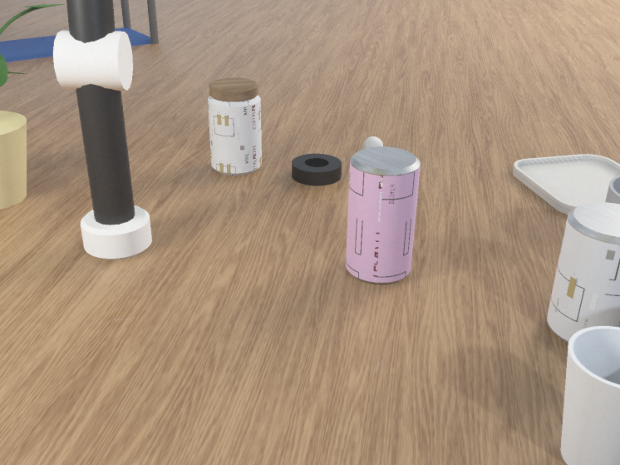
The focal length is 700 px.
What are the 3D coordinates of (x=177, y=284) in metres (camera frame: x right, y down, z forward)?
(-0.129, 0.051, 0.685)

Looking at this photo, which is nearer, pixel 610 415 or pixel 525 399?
pixel 610 415

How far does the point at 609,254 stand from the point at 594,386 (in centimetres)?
15.4

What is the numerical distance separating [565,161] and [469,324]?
0.445 metres

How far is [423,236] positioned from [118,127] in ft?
1.129

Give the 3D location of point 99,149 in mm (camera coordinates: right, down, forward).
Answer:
(-204, -80, 682)

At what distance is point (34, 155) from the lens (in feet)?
3.233

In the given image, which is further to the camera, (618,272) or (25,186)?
(25,186)

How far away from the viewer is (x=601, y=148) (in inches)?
40.90

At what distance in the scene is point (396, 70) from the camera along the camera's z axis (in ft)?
4.681

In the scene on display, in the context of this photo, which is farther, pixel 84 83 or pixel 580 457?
pixel 84 83

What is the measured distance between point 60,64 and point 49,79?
2.474 ft

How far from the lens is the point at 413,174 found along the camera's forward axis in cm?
64.3

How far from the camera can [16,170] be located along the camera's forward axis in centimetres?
82.3

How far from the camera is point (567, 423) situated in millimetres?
471

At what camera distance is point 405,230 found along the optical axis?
2.186 ft

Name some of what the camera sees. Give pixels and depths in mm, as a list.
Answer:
- tray (568, 178): 928 mm
- cup (605, 406): 434 mm
- can (600, 269): 561 mm

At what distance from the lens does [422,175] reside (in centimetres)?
93.9
